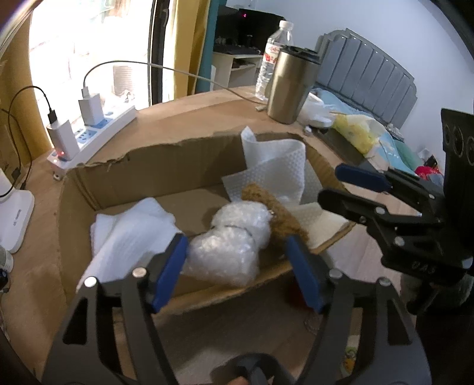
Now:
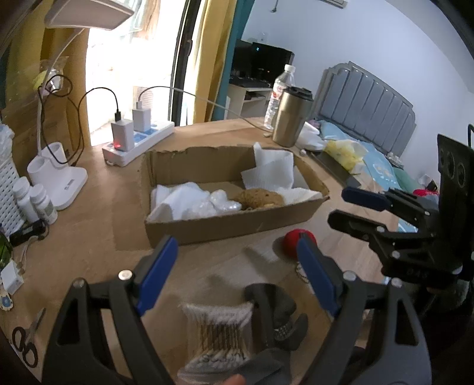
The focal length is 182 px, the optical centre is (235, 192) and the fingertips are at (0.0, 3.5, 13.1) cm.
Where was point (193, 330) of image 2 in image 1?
out of view
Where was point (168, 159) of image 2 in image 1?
[104, 173]
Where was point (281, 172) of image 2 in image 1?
[286, 174]
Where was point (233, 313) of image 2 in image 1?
out of view
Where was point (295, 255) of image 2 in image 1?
[301, 298]
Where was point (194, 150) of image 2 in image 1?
[140, 152]
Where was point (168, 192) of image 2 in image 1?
[110, 227]
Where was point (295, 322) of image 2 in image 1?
out of view
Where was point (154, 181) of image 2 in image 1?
[96, 203]
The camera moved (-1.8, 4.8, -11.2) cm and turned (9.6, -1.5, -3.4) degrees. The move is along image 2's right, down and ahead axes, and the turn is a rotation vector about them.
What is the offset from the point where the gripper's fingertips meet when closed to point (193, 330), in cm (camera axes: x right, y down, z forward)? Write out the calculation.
Same point in image 1: out of view, so can't triangulate
Depth: about 12.4 cm
Right of the camera: about -3.7 cm
Down from the camera: about 12.4 cm
Offset = (right, down, depth) - fingertips = (-3.7, 12.4, 12.4) - (0.0, 3.5, 13.1) = (-3.7, 8.9, -0.7) cm
Would closing now pinch that exact spot? no
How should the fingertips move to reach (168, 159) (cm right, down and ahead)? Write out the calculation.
Same point in image 1: (104, 173)
Lens distortion: too large to triangulate
Depth: about 25.3 cm
Right of the camera: about -9.9 cm
Down from the camera: about -4.8 cm
Offset = (right, down, depth) - fingertips = (-9.9, -4.8, 25.3) - (0.0, 3.5, 13.1) = (-9.9, -8.3, 12.2) cm
Would closing now pinch that exact spot? no
